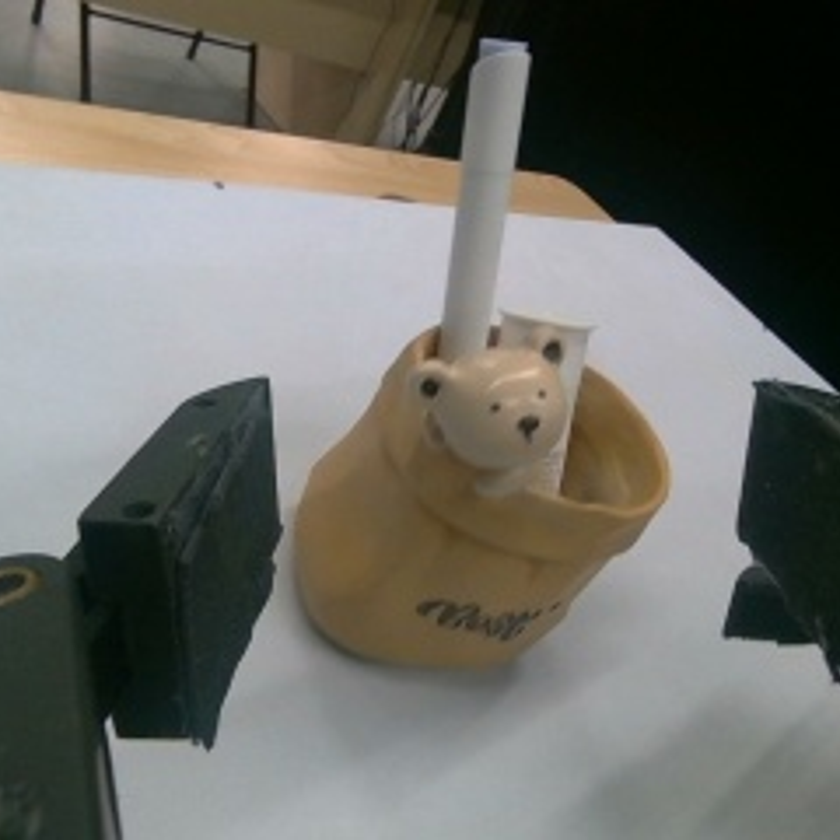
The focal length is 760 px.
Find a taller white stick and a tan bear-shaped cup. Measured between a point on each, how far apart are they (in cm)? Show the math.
Taller white stick: at (498, 75), depth ≈ 17.3 cm
Tan bear-shaped cup: at (446, 568), depth ≈ 18.2 cm
Gap in the image plane ≈ 11.5 cm
Depth gap = 18.2 - 17.3 = 0.9 cm
Total distance = sqrt(gap in the image plane^2 + depth gap^2) = sqrt(11.5^2 + 0.9^2) = 11.5 cm
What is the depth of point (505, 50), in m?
0.173
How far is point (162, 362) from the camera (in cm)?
26.0
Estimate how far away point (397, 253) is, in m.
0.397
